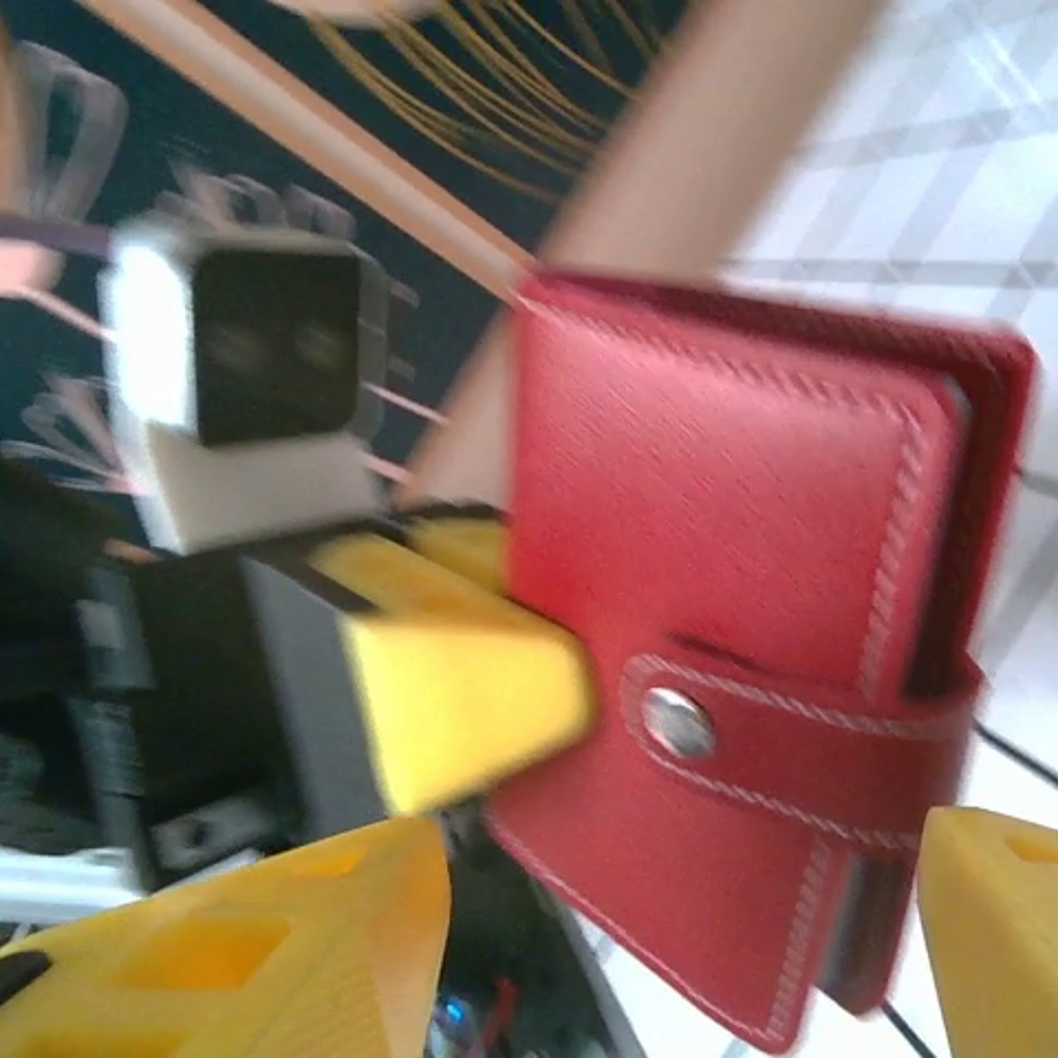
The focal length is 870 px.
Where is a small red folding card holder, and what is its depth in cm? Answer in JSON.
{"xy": [757, 505], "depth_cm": 10.7}
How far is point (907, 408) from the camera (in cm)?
9.1
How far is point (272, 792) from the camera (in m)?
0.17
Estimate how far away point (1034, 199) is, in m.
0.45
